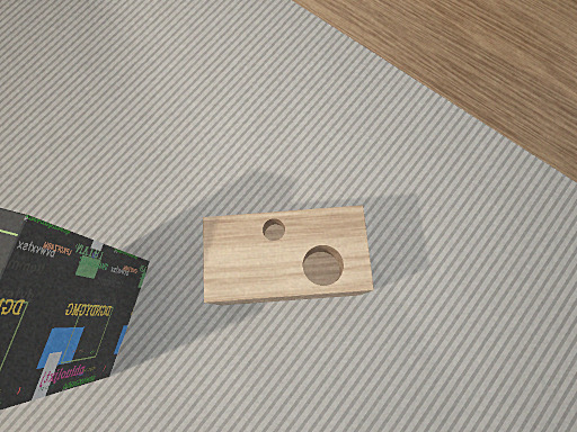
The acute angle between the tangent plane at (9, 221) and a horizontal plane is 0 degrees.
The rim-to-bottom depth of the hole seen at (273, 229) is 22 mm.
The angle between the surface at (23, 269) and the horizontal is 90 degrees.
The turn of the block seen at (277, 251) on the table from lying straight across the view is 4 degrees.
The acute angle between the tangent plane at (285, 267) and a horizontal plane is 0 degrees.
